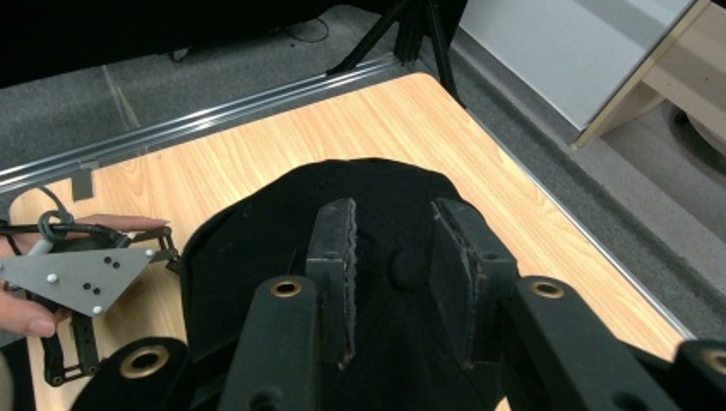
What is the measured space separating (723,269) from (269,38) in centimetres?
190.0

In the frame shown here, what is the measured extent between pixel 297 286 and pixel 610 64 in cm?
151.6

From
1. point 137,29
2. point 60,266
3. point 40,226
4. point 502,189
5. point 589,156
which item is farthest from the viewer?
point 589,156

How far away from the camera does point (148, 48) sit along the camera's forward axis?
1.301m

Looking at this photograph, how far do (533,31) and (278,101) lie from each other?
3.316 ft

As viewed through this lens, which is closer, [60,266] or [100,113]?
[60,266]

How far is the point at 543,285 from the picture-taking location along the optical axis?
2.76 inches

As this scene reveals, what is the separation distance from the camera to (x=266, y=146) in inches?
19.82

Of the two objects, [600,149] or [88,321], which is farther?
[600,149]

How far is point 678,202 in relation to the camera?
1.371 metres

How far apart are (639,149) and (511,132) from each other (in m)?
0.543

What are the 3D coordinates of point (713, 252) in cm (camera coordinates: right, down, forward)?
(119.7, 16.2, 126.3)

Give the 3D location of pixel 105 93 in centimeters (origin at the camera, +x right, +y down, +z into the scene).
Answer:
(-92.4, -40.2, 132.7)

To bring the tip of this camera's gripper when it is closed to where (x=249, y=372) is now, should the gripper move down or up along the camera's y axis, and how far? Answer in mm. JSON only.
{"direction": "down", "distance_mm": 16}

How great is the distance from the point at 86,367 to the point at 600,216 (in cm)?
146.2

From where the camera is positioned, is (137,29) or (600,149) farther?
(600,149)

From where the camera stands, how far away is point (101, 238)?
0.289 meters

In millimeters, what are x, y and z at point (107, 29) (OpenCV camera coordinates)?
(-814, -559, 1178)

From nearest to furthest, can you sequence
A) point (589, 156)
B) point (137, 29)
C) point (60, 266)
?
point (60, 266) → point (137, 29) → point (589, 156)

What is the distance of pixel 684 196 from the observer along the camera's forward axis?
1396 mm

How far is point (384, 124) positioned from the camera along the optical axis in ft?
1.813

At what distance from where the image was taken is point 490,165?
53.0 centimetres

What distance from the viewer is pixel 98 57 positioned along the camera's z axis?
4.023 ft

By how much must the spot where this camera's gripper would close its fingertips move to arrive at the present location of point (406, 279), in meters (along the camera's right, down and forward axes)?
(0.008, 0.022, 0.028)

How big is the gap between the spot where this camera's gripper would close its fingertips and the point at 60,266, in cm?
25.1

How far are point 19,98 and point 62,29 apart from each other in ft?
1.165

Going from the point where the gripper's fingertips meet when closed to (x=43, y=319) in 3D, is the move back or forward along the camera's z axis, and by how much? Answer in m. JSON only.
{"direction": "forward", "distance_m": 0.154}
